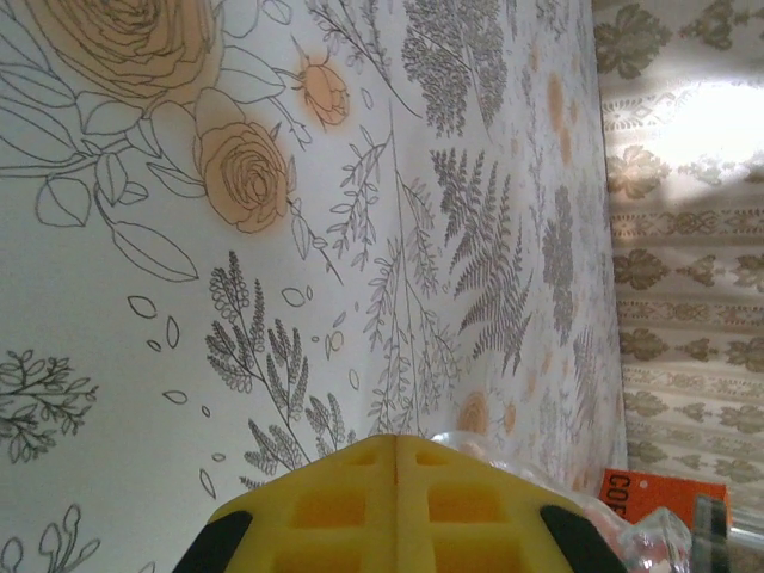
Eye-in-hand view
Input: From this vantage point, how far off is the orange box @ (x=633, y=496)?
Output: About 21.8 inches from the camera.
